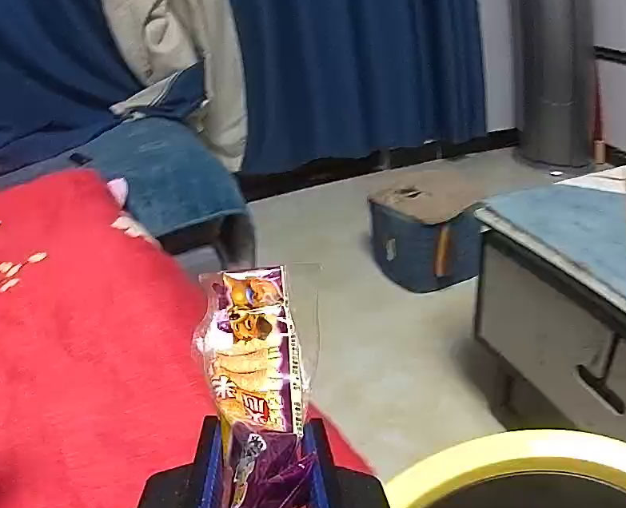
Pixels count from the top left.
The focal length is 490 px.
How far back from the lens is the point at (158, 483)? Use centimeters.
roughly 8.4 centimeters
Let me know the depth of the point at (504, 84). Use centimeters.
roughly 217.5 centimeters
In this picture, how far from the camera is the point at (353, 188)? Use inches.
roughly 80.2 inches
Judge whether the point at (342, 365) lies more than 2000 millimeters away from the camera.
no
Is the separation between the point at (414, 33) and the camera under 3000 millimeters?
yes
